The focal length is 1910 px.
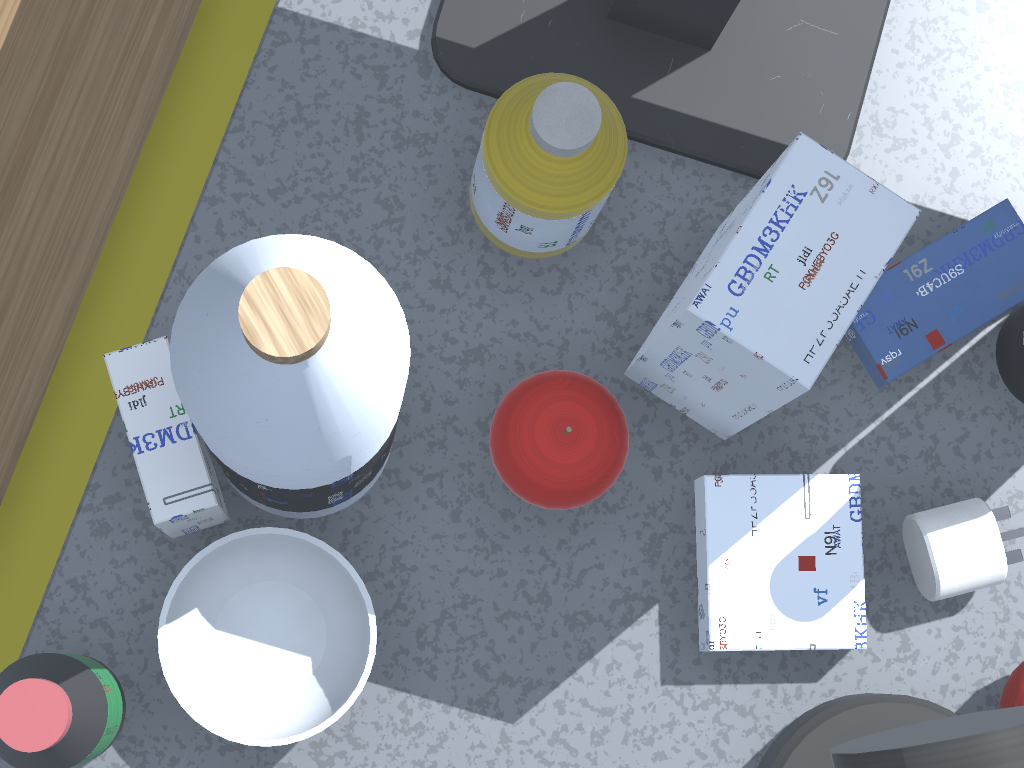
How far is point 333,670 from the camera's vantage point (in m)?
0.905

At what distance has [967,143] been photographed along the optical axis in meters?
0.982

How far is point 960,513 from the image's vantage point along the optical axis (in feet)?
3.014

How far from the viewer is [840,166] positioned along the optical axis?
789mm

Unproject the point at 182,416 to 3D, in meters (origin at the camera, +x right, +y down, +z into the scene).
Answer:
(-0.144, 0.014, 0.834)

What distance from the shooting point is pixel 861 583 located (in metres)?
0.915

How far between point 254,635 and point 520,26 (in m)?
0.329

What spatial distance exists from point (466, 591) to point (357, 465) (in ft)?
0.610

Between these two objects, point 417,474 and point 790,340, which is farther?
point 417,474

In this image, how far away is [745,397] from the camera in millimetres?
847

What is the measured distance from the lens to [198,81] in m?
1.899

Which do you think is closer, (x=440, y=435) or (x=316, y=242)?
(x=316, y=242)

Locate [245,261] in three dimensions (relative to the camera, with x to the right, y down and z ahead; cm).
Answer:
(-9.5, -4.4, 68.4)

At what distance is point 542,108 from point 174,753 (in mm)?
350

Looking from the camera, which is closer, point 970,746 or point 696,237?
point 970,746

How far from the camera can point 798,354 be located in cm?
77.5

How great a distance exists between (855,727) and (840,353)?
187mm
